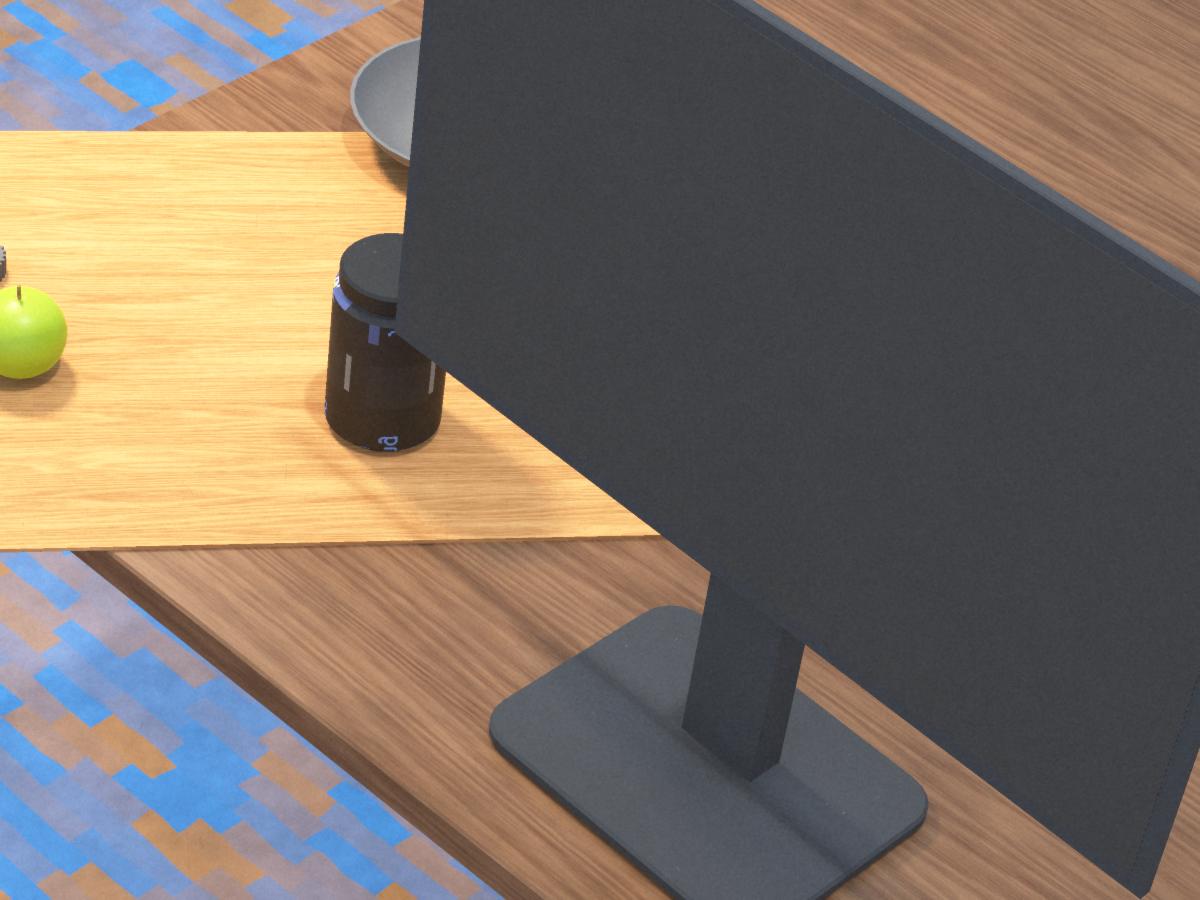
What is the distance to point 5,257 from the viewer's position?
2054mm

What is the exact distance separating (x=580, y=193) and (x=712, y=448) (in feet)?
0.50

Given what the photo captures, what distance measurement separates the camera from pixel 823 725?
182.4 centimetres

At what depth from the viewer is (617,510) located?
6.416 ft

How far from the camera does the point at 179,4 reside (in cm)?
389.0

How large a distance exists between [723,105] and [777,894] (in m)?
0.45

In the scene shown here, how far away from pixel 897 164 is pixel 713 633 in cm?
37.2

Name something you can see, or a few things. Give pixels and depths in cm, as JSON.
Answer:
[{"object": "monitor", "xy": [815, 436], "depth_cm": 159.9}]

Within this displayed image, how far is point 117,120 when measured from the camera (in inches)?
145.34

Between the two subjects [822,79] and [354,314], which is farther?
[354,314]

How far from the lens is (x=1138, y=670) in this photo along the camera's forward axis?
149.8 cm

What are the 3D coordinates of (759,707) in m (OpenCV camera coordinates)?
(0.090, 0.145, 1.747)

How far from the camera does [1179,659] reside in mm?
1475

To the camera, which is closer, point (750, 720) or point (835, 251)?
point (835, 251)

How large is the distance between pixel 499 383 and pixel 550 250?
0.378 ft

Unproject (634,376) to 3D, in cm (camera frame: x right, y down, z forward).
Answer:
(1.9, -4.0, 168.8)

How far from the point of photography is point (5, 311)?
195.1cm

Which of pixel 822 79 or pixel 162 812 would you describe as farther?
pixel 162 812
